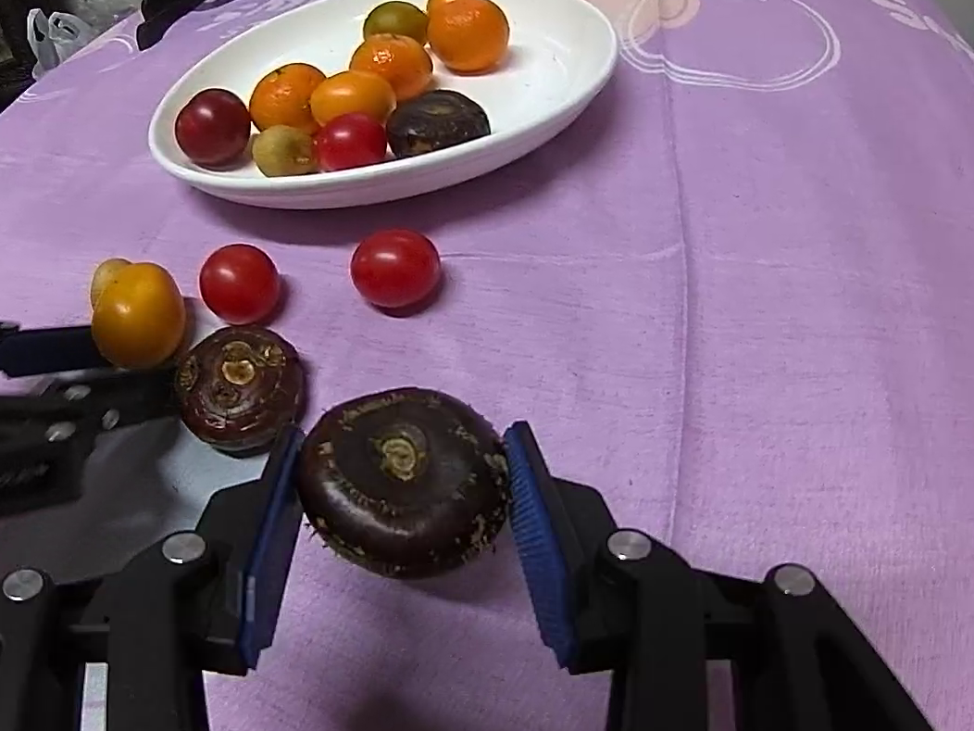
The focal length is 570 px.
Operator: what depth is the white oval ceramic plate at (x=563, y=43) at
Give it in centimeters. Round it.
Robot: about 30 cm
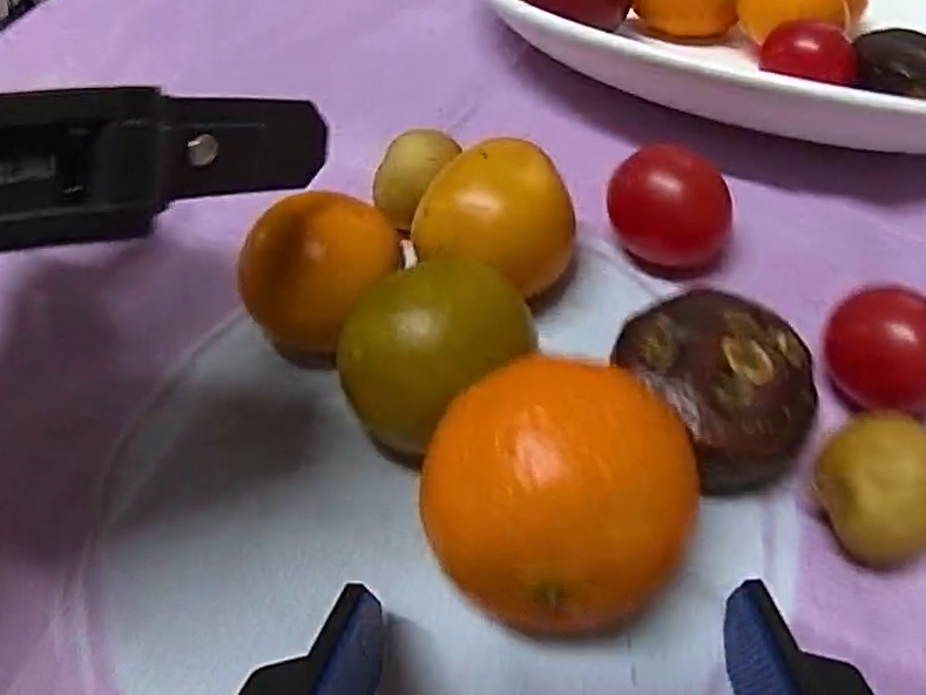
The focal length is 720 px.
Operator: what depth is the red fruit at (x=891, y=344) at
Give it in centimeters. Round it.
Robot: about 13 cm
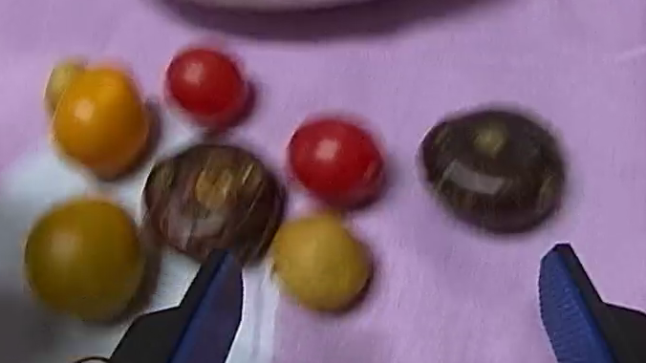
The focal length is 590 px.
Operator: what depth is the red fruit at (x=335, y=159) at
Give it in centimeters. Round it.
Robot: about 17 cm
